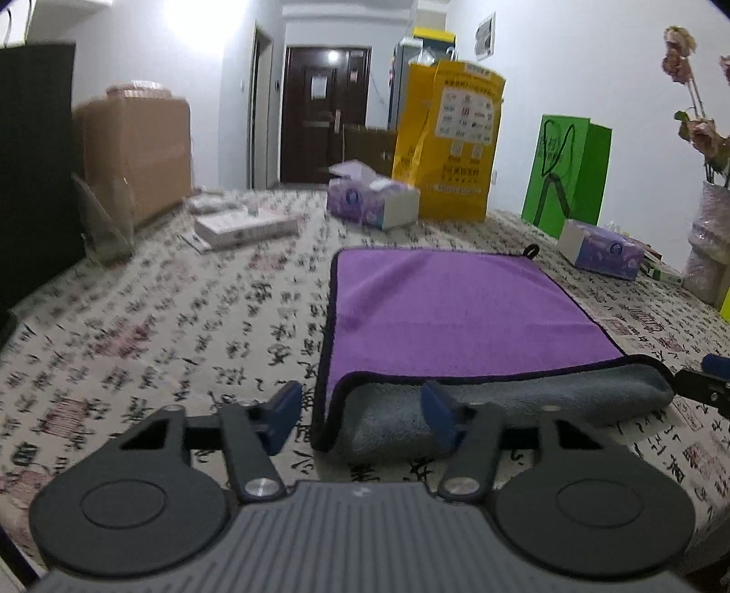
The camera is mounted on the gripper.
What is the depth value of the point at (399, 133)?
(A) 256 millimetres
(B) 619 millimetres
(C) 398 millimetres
(B) 619 millimetres
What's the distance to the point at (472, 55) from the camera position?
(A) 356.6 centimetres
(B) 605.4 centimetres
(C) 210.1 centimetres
(C) 210.1 centimetres
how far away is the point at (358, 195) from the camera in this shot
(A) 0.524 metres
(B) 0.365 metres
(A) 0.524 metres
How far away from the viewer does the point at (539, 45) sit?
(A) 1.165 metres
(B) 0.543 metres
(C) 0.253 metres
(A) 1.165 metres
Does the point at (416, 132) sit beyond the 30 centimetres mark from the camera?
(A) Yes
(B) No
(A) Yes
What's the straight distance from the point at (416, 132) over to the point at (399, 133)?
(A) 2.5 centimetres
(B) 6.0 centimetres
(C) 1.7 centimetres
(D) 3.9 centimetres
(D) 3.9 centimetres
